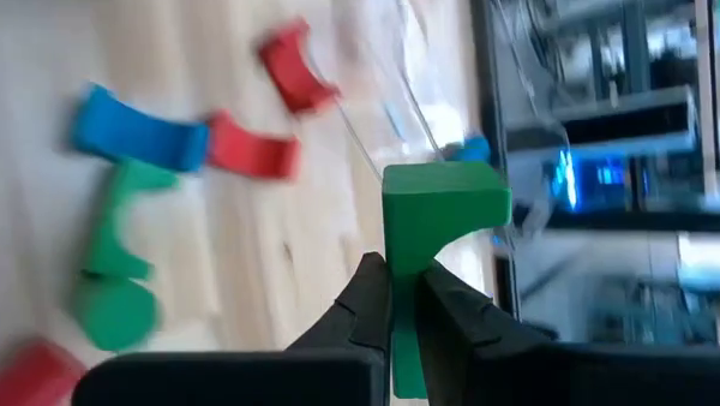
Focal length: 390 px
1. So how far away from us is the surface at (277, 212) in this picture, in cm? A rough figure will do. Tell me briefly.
From the lens, the surface at (277, 212) is about 29 cm away.
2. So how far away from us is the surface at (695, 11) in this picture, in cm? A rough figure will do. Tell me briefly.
From the lens, the surface at (695, 11) is about 216 cm away.
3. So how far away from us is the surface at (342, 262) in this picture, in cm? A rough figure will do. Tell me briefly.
From the lens, the surface at (342, 262) is about 33 cm away.
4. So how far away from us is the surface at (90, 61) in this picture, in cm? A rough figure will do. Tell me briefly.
From the lens, the surface at (90, 61) is about 21 cm away.
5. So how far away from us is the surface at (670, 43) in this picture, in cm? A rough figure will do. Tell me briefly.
From the lens, the surface at (670, 43) is about 228 cm away.
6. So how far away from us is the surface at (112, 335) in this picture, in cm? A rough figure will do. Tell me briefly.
From the lens, the surface at (112, 335) is about 17 cm away.
